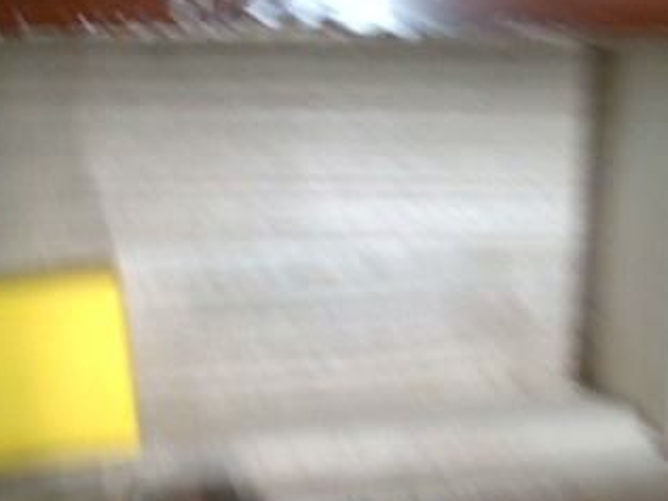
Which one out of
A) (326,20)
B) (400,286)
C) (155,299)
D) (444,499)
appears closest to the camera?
(326,20)

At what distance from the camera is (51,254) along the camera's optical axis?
26.8 centimetres

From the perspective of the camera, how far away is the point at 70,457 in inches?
10.03

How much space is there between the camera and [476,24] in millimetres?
197

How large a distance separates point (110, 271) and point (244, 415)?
0.230ft

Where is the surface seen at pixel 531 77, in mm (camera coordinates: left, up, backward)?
(-69, 61, -302)

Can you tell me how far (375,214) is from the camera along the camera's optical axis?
29.3cm

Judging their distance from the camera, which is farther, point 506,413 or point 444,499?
point 506,413

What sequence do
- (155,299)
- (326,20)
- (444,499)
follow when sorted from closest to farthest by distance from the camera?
(326,20)
(444,499)
(155,299)

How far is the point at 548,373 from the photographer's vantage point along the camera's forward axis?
0.316 metres

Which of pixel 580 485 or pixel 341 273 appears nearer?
pixel 580 485

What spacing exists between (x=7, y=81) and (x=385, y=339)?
0.157m

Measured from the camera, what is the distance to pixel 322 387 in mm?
294

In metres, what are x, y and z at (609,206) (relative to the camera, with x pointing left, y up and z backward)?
(-0.098, 0.016, -0.307)

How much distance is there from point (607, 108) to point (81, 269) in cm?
19.2

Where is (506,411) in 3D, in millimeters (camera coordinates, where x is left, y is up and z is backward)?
(-60, -57, -293)

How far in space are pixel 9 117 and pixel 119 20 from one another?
103 mm

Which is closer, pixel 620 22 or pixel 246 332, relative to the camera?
pixel 620 22

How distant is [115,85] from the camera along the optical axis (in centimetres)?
26.8

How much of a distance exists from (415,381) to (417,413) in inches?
0.63

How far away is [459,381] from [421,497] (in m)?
0.060

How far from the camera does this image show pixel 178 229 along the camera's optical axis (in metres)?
0.277

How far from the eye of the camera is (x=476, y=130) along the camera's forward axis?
0.299 metres
